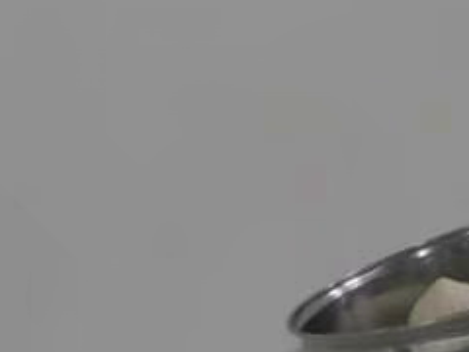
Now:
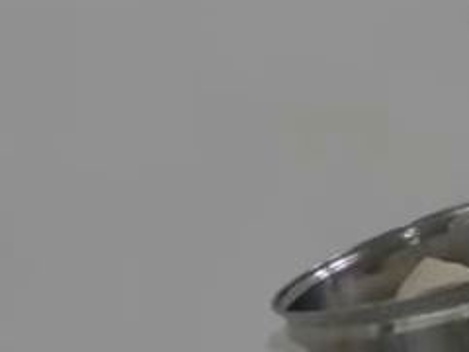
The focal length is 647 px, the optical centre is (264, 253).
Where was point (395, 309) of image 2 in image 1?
[412, 335]
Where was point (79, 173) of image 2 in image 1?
[94, 189]
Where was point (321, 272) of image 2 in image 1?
[335, 291]
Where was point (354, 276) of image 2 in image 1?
[369, 295]
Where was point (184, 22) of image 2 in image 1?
[200, 41]
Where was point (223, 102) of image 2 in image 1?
[238, 120]
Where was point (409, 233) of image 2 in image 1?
[423, 253]
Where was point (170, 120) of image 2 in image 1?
[186, 137]
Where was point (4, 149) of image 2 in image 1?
[22, 165]
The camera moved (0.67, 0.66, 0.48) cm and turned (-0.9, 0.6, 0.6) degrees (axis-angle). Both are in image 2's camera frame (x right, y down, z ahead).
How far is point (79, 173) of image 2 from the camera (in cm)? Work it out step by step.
Same point in image 1: (94, 189)
Lens distortion: small
With the camera's turn undone = (94, 189) rotated by (0.9, -0.6, -0.6) degrees = (86, 180)
Parallax in x = 86 − 79 = 7 px, too small to triangulate
Depth by eye ≈ 66.9 cm
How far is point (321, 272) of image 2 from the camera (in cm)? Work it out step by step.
Same point in image 1: (335, 291)
Lens distortion: small
With the camera's turn undone = (335, 291) rotated by (0.9, -0.6, -0.6) degrees = (328, 280)
Parallax in y = 280 − 272 = 8 px, too small to triangulate
Depth by eye ≈ 48.0 cm
